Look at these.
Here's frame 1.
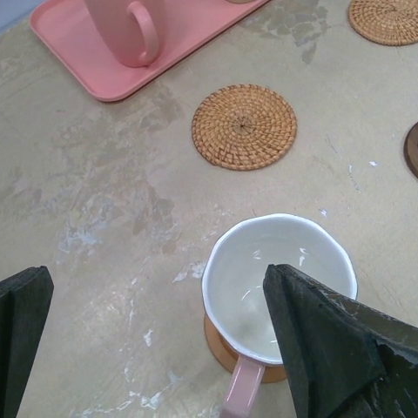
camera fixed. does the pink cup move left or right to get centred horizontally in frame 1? right
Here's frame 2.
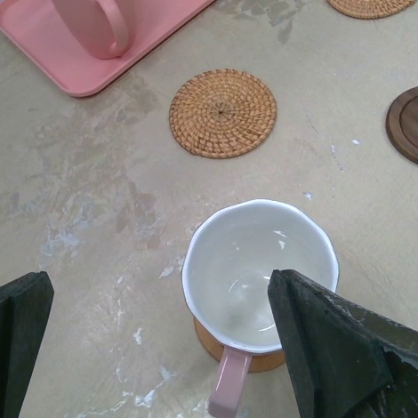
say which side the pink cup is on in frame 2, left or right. left
